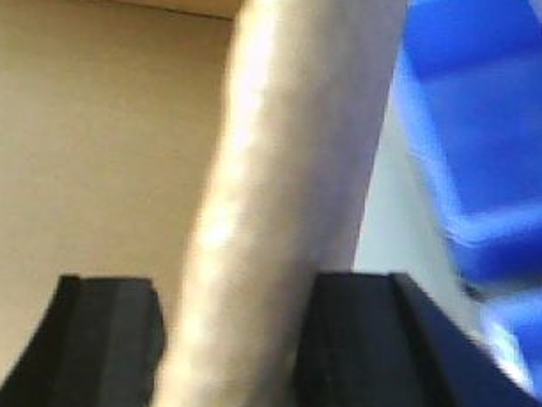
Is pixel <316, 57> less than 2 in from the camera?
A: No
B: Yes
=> A: No
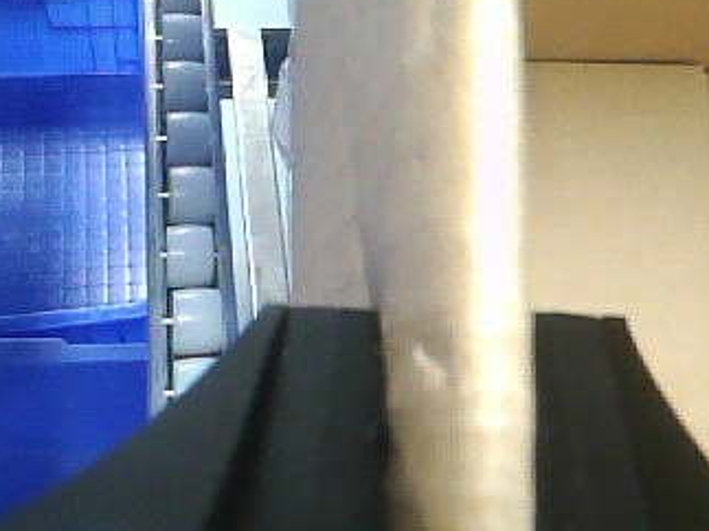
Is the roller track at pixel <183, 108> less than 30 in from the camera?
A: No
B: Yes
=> B: Yes
